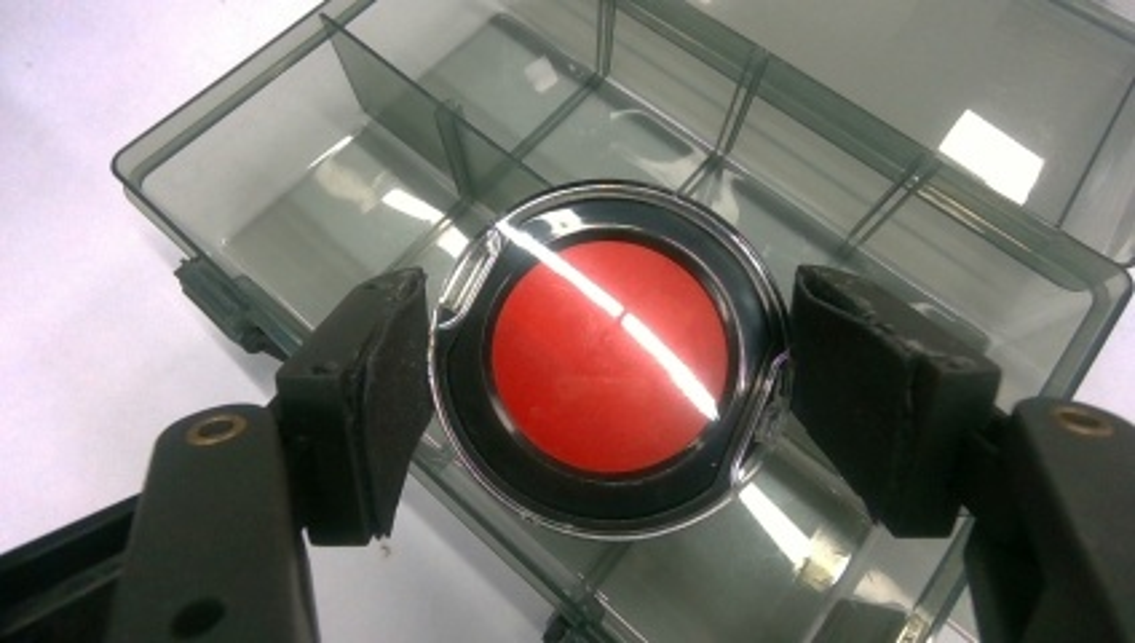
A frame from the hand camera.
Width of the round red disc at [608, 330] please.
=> 3.5cm
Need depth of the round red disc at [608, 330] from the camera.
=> 8.8cm
